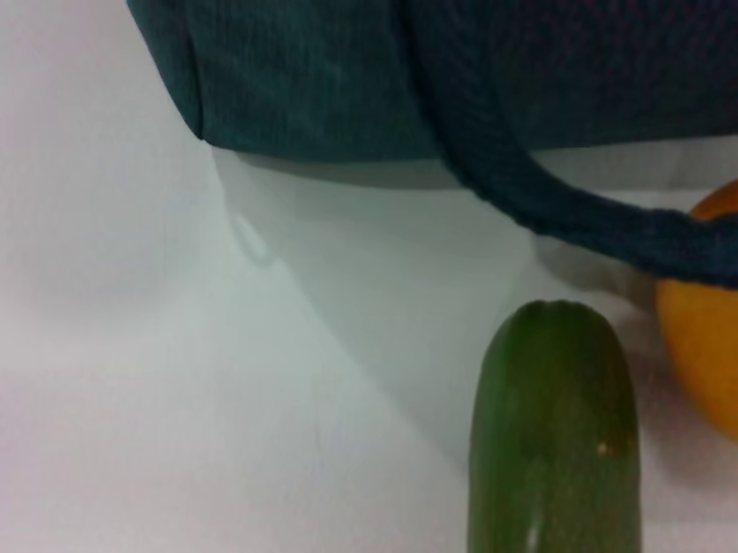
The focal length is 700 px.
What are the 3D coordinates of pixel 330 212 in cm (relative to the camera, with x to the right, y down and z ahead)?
(-1.4, -2.0, 21.1)

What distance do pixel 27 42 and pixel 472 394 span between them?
0.175m

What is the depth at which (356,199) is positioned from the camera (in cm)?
21.2

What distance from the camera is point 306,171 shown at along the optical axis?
21.3 cm

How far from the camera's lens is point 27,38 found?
0.719 ft

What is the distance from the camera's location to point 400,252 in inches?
8.26

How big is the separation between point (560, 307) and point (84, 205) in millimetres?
143

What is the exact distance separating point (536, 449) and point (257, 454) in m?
0.081

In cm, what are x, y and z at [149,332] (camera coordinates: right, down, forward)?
(-6.7, 1.6, 20.8)

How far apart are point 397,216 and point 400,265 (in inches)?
0.60

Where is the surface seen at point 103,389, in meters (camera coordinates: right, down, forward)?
(-0.080, 0.033, 0.206)

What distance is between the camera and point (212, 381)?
20.6 centimetres

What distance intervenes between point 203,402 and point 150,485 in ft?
0.090

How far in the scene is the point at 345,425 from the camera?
0.203m

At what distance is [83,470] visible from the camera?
204 millimetres

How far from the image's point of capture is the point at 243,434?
0.668ft

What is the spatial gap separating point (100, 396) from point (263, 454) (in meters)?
0.051

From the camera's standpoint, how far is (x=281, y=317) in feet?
0.681
